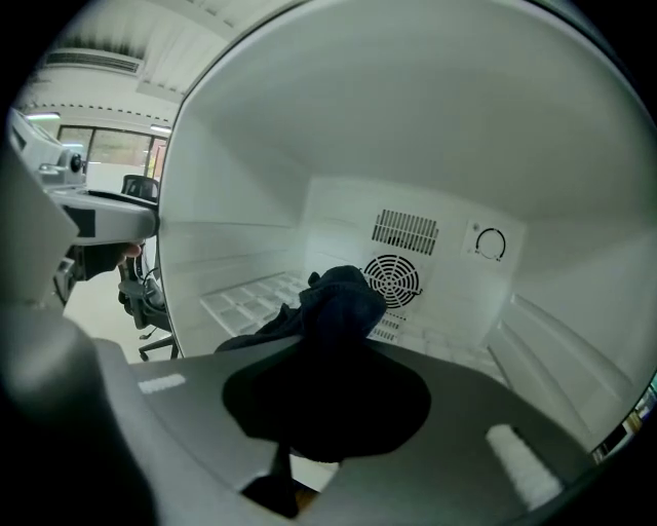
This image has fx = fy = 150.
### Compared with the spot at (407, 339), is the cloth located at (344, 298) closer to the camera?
yes

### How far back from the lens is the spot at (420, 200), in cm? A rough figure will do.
19

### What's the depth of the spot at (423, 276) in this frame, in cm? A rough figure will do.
20

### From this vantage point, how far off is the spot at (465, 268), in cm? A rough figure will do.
17

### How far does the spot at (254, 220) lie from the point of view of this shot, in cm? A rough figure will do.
18

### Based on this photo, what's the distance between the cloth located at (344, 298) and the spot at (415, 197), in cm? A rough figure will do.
17

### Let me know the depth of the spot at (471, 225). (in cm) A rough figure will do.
16

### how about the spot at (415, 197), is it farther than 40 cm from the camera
no

